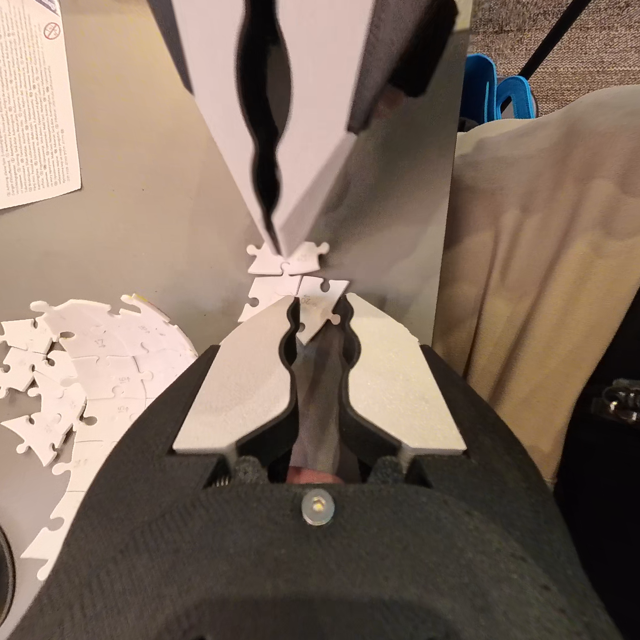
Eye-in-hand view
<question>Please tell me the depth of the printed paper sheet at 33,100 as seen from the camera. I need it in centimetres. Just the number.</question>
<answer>17.9</answer>
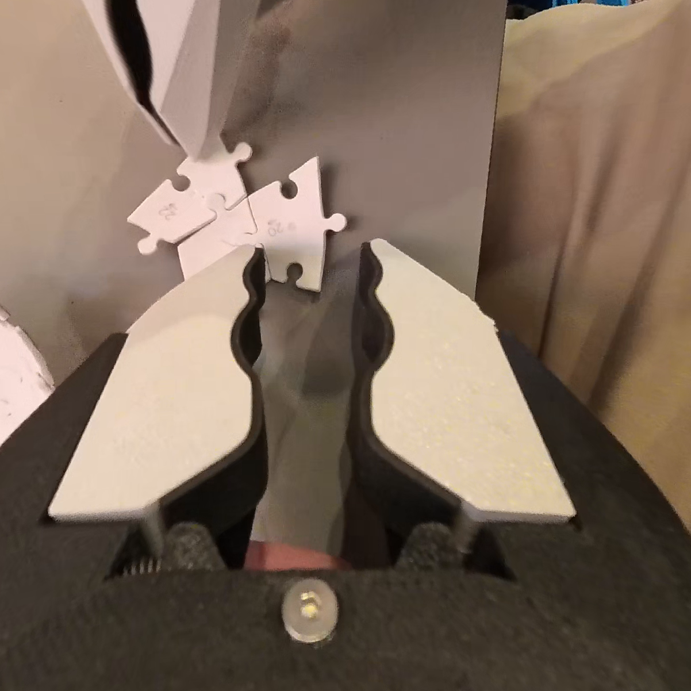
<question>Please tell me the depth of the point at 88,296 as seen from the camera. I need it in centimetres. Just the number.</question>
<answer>14.5</answer>
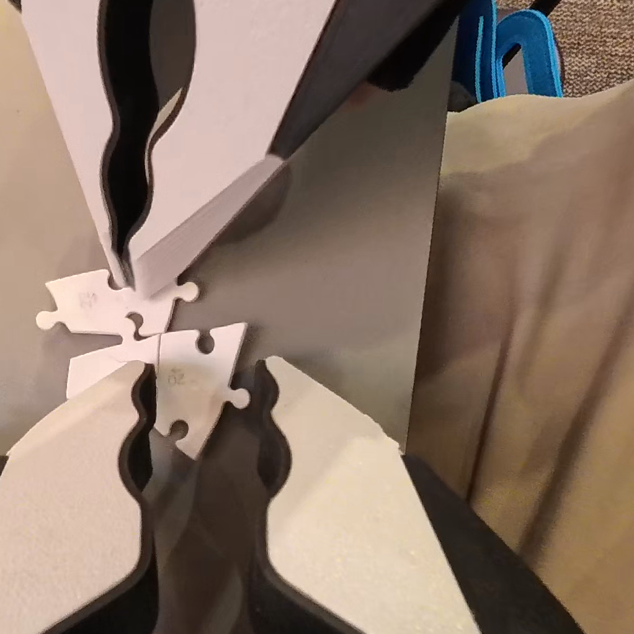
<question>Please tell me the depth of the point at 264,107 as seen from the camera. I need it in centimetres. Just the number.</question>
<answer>9.3</answer>
